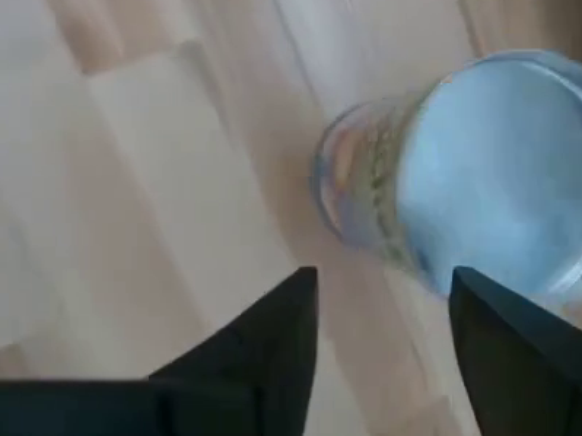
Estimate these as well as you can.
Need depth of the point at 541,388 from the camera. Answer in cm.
Estimated at 6.4 cm.
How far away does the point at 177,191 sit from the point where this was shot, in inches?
Maybe 7.3 in.
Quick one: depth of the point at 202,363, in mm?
Approximately 63 mm.
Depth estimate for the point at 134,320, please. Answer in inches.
Estimated at 7.4 in.
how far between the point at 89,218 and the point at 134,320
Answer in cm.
Best guess: 4.2 cm.
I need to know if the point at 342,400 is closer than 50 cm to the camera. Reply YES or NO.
YES
